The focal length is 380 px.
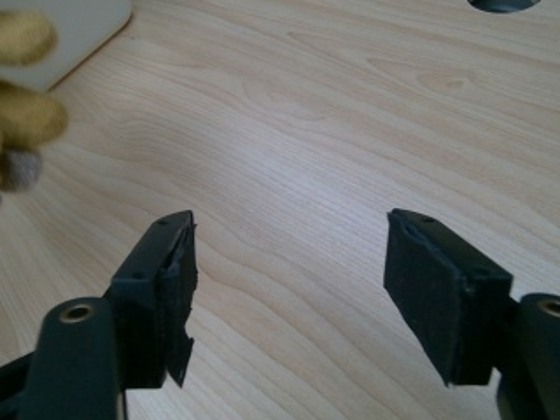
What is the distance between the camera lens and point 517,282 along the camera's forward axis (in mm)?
184

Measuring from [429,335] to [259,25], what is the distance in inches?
12.15

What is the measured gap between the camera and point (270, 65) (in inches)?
11.65

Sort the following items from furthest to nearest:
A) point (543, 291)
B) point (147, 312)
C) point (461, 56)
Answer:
point (461, 56) > point (543, 291) > point (147, 312)

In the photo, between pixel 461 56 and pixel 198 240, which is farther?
pixel 461 56

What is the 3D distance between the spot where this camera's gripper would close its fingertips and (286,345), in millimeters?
96

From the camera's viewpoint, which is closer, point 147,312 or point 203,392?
point 147,312

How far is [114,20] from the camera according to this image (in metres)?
0.356

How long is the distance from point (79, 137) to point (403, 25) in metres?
0.266

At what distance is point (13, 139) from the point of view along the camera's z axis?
5.70 inches

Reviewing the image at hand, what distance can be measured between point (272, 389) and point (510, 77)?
0.233 metres

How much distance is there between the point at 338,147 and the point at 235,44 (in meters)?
0.146

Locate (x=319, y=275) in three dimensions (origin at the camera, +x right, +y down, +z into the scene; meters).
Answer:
(0.020, 0.035, 0.203)

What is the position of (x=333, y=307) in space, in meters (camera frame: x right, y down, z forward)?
(0.026, 0.049, 0.193)

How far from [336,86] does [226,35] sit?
122mm

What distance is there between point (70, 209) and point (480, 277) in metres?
0.265

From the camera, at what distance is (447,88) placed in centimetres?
25.1

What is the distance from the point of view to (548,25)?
0.260 m

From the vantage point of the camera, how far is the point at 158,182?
0.844ft

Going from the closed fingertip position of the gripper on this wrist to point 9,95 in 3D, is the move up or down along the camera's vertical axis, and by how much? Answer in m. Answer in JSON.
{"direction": "up", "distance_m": 0.051}

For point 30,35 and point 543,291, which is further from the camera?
point 543,291

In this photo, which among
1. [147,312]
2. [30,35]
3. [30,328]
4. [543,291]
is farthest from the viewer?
[30,328]

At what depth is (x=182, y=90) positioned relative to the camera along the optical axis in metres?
0.302

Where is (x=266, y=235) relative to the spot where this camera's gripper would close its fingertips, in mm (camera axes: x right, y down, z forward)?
(-10, 8, 108)

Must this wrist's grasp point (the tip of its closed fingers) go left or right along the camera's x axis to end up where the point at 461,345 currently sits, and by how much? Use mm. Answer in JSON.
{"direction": "right", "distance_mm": 32}

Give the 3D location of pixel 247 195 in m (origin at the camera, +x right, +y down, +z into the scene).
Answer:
(-0.021, -0.009, 0.238)

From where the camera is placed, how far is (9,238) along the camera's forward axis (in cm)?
25.8
